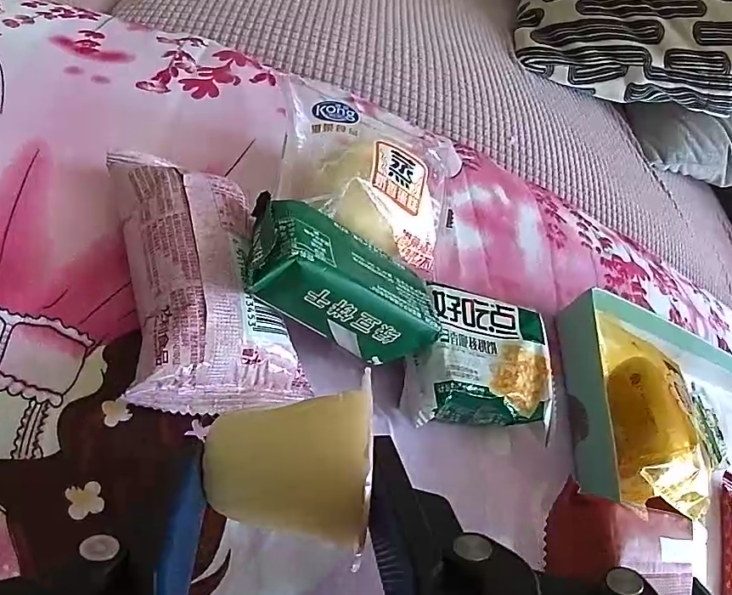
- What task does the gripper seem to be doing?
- Picking up or placing a snack.
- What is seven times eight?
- Fifty-six.
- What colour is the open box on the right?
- The open box is a pale teal green.
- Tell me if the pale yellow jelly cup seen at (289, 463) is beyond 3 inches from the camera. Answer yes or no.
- yes
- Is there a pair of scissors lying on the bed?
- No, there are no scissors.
